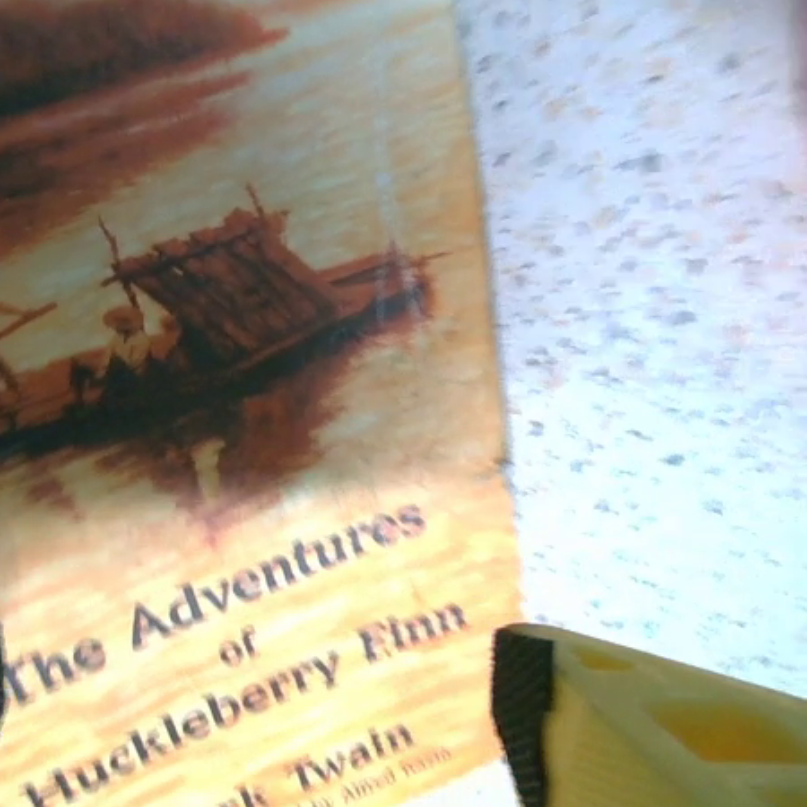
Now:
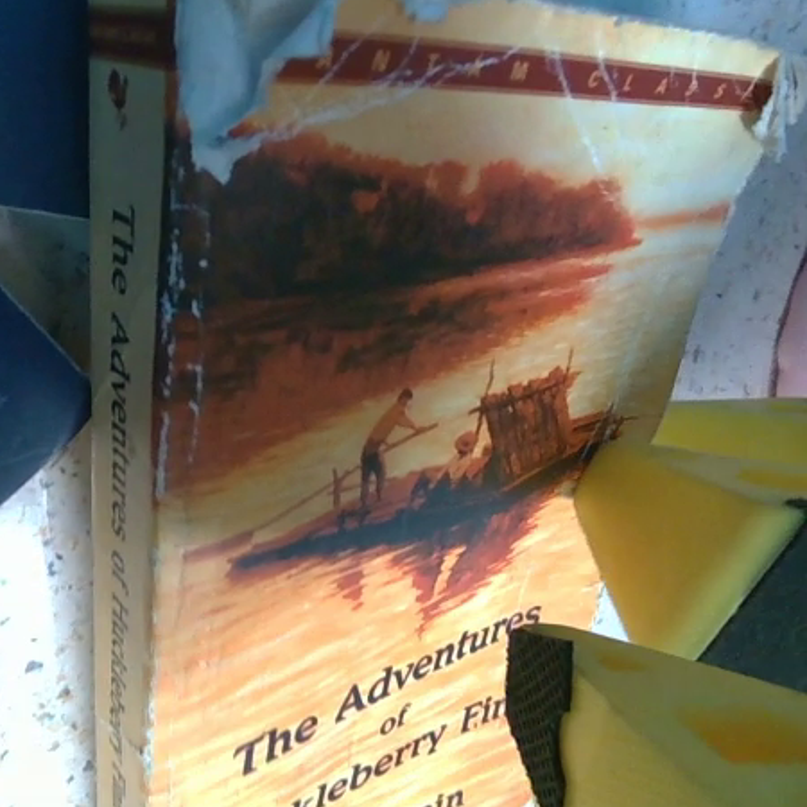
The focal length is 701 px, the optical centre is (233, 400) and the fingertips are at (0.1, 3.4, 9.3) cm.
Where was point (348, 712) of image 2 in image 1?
[150, 637]
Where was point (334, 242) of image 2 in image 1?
out of view
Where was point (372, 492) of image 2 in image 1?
[3, 390]
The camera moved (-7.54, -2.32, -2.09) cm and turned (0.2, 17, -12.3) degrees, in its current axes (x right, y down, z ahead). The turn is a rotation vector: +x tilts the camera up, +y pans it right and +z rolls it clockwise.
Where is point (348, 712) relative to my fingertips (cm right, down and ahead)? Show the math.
In image 1: (150, 637)
Lens distortion: small
Without the rotation = (150, 637) rotated by (-0.2, -17, 12.3) degrees = (-130, 614)
Parallax in x = -130 − 348 = -478 px
Pixels from centre = -130 − 233 = -363 px
Depth = (focal length × move right − pixels from centre × move ahead) ÷ parallax = (701 × (-7.54) − (-363) × (-2.09)) ÷ (-478) = (-5285.54 − 758.67) ÷ (-478) = -6044.21 ÷ (-478) = 12.6 cm
Right of the camera = (x − centre x) × depth ÷ focal length = (348 − 233) × 12.6 ÷ 701 = 2.1 cm
Down from the camera = (y − centre y) × depth ÷ focal length = (712 − 400) × 12.6 ÷ 701 = 5.6 cm
From the fingertips = (right, down, depth) − fingertips = (2.1, 5.6, 12.6) − (0.1, 3.4, 9.3) = (2.0, 2.2, 3.3) cm
Is that point where the fingertips would close? no
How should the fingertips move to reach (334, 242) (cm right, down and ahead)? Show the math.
In image 1: out of view, so can't triangulate
Estimated depth ≈ 7.5 cm
Right of the camera = (x − centre x) × depth ÷ focal length = (334 − 233) × 7.5 ÷ 701 = 1.1 cm
Down from the camera = (y − centre y) × depth ÷ focal length = (242 − 400) × 7.5 ÷ 701 = -1.7 cm
From the fingertips = (right, down, depth) − fingertips = (1.1, -1.7, 7.5) − (0.1, 3.4, 9.3) = (1.0, -5.1, -1.8) cm
Is that point where the fingertips would close? no
